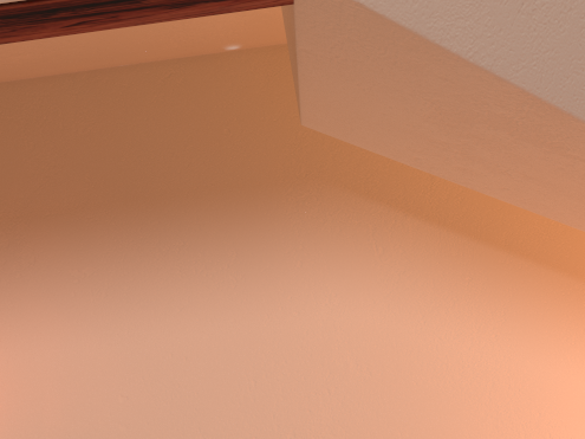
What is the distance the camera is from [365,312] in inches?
103

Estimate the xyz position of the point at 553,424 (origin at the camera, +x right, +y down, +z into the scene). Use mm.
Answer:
(647, 505, 2556)

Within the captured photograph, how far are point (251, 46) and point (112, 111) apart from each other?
0.39 metres

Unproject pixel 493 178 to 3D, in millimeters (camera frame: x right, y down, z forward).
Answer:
(371, -75, 1953)

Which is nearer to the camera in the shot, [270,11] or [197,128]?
[270,11]

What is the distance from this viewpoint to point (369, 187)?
267cm

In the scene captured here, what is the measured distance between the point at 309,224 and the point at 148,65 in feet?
1.92

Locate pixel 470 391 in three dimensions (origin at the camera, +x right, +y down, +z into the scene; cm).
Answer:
(44, 42, 257)

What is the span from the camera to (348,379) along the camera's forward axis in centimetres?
258

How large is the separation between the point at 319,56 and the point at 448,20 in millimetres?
303

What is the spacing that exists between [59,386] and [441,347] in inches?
37.8

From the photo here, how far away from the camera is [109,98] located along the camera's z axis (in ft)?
8.97

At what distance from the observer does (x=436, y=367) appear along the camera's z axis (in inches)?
102

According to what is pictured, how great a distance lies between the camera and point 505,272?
103 inches

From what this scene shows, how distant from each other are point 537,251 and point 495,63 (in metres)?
1.28

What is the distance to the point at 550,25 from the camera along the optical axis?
1.42 meters

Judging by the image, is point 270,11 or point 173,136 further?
point 173,136

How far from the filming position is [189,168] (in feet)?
8.83

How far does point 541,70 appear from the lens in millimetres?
1442

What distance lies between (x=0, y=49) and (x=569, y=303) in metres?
1.51
